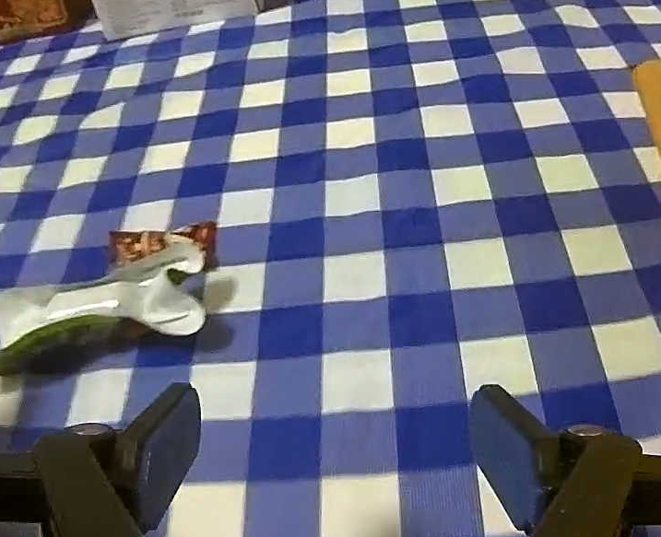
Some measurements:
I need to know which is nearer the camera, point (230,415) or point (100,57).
point (230,415)
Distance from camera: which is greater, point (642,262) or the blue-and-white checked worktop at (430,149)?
blue-and-white checked worktop at (430,149)
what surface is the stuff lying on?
a blue and white checked cloth
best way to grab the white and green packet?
pinch it gently, avoid crushing it
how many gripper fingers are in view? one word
two
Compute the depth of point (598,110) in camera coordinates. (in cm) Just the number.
36.7
